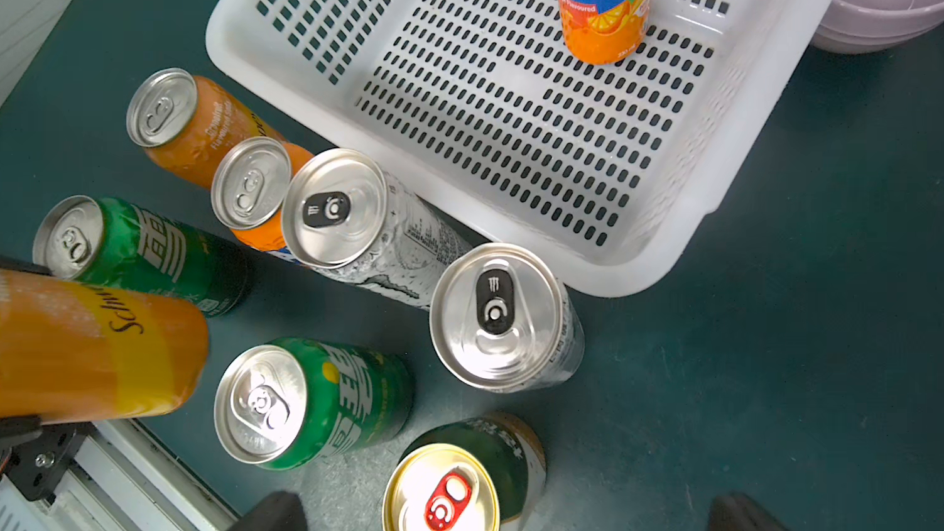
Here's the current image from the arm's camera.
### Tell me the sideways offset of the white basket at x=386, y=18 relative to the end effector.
It's 0.10 m to the left.

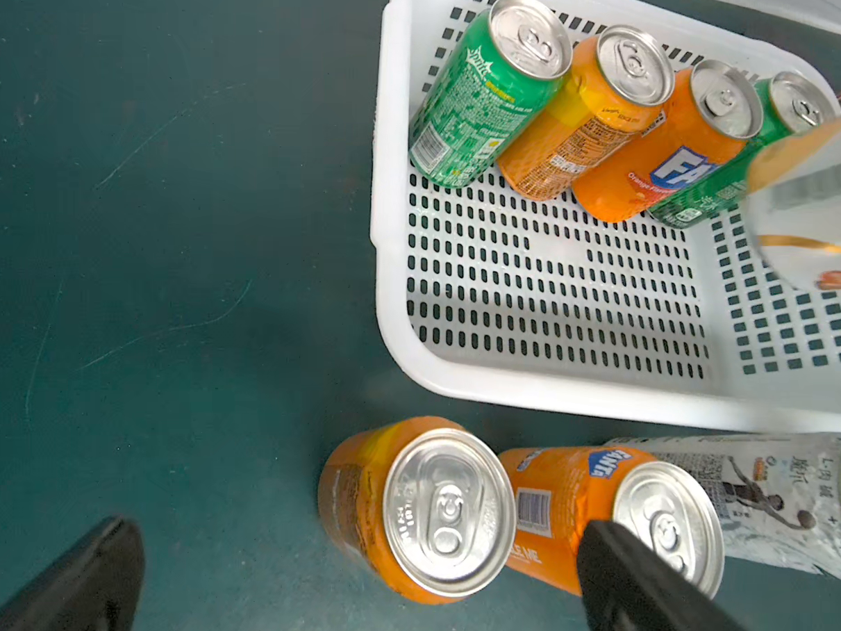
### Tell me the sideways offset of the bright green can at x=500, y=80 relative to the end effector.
It's 0.08 m to the right.

